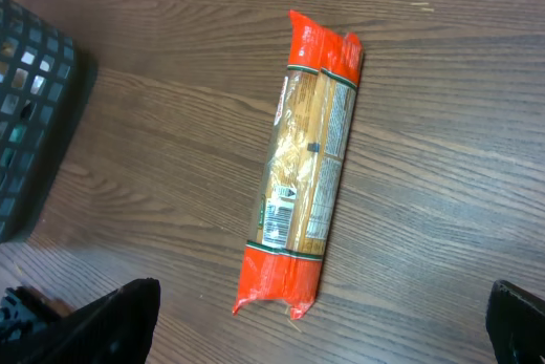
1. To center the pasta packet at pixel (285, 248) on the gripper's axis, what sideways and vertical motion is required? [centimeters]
Go 3.4 cm to the left and 12.4 cm down.
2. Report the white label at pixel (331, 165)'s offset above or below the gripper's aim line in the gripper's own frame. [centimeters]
For the arm to point straight at the white label at pixel (331, 165), its up/down shift in the tool frame is 6.5 cm down.
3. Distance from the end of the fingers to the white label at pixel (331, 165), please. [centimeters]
Around 25.5 cm, I'd say.
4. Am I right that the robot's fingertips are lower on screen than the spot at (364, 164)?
Yes.
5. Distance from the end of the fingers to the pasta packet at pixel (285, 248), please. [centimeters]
Around 22.8 cm, I'd say.
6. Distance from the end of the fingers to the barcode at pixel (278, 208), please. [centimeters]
Around 23.1 cm, I'd say.
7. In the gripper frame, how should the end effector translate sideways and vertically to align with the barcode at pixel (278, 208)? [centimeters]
The alignment correction needed for the barcode at pixel (278, 208) in gripper coordinates is 4.2 cm to the left and 9.3 cm down.
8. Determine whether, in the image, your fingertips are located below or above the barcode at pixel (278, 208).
The fingertips appear below the barcode at pixel (278, 208) in the image.
